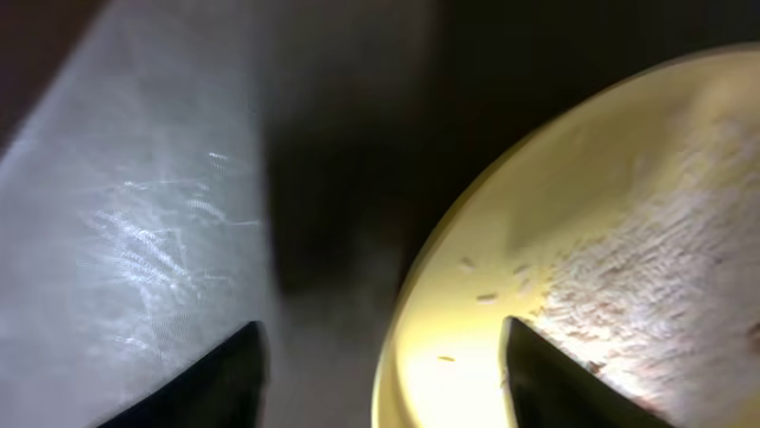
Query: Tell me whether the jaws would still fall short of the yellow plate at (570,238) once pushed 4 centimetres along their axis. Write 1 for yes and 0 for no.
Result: 0
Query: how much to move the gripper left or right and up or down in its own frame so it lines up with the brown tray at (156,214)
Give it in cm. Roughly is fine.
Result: left: 6 centimetres / up: 3 centimetres
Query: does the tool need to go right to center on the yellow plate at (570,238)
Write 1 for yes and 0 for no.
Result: 1
